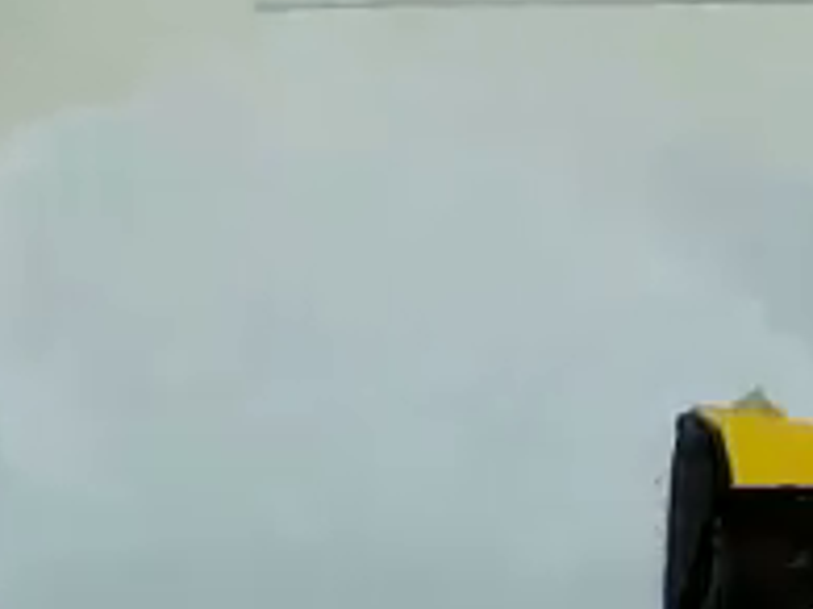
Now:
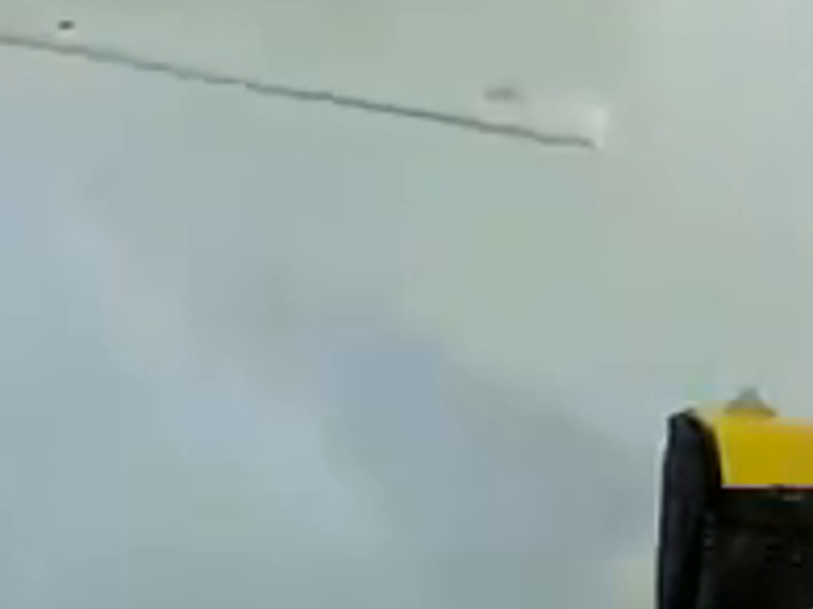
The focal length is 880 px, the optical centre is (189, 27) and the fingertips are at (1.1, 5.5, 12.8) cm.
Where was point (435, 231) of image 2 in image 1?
[756, 100]
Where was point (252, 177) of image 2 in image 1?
[590, 84]
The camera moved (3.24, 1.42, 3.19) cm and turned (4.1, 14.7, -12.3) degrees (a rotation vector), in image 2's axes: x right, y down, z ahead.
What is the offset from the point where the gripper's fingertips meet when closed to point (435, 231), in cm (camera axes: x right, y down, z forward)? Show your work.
Match in image 1: (756, 100)
Lens distortion: too large to triangulate
Depth by eye ≈ 23.3 cm
Right of the camera ≈ 6.8 cm
Down from the camera ≈ 5.7 cm
Offset = (right, down, depth) − fingertips = (6.8, 5.7, 23.3) − (1.1, 5.5, 12.8) = (5.7, 0.2, 10.5) cm
Between the fingers? no
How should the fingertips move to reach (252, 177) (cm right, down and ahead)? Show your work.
Match in image 1: (590, 84)
Lens distortion: too large to triangulate
Depth by eye ≈ 26.3 cm
Right of the camera = (x − centre x) × depth ÷ focal length = (252 − 189) × 26.3 ÷ 880 = 1.9 cm
Down from the camera = (y − centre y) × depth ÷ focal length = (177 − 27) × 26.3 ÷ 880 = 4.5 cm
Offset = (right, down, depth) − fingertips = (1.9, 4.5, 26.3) − (1.1, 5.5, 12.8) = (0.8, -1.0, 13.5) cm
Between the fingers? no
